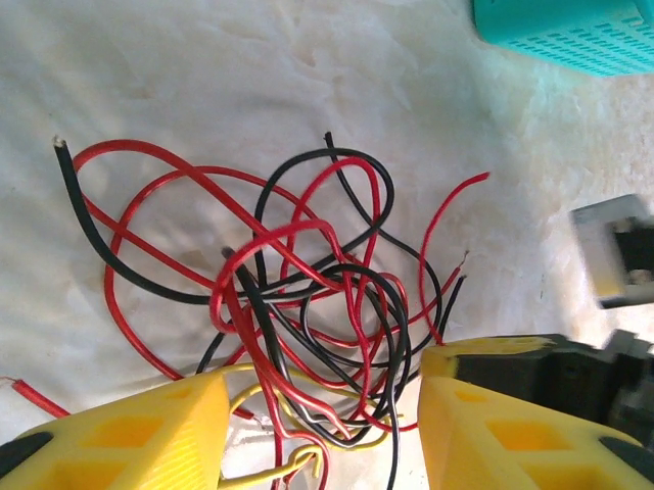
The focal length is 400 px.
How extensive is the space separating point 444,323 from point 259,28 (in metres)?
0.199

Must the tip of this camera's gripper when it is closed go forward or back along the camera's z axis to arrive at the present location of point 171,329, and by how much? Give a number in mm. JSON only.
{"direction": "forward", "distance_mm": 71}

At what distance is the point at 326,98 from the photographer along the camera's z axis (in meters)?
0.210

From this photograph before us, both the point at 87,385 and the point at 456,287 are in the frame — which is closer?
the point at 87,385

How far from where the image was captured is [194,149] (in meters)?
0.171

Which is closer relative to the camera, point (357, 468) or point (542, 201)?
point (357, 468)

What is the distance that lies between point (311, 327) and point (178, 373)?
6.7 centimetres

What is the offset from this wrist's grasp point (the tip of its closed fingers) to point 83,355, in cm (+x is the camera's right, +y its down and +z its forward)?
(-8.9, 0.6, 5.4)

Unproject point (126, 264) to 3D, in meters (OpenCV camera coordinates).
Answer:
(-0.076, 0.006, 0.156)

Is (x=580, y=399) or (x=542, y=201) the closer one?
(x=580, y=399)

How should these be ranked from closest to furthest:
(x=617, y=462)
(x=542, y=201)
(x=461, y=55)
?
(x=617, y=462) < (x=461, y=55) < (x=542, y=201)

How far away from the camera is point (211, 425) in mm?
81

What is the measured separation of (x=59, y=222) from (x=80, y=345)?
4.6 centimetres

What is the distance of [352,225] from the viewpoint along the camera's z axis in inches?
8.61

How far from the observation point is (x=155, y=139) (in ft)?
0.533

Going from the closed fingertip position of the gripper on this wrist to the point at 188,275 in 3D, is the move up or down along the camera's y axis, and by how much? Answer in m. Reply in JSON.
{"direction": "up", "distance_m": 0.023}

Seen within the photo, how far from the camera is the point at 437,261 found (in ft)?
0.843

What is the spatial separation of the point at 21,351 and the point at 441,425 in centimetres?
14.0

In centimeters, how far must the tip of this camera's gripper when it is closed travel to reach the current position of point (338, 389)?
11.9

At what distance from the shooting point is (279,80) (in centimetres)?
19.5

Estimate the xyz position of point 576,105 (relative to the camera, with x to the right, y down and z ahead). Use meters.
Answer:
(0.237, -0.132, 0.367)

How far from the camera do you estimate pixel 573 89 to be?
0.365 meters

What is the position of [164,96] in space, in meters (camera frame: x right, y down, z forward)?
(-0.064, -0.063, 0.164)

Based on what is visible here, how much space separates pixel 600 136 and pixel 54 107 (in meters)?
0.455

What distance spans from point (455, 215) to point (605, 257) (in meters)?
0.123

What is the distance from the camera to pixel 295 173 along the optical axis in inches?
7.83

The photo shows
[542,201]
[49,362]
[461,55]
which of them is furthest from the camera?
[542,201]
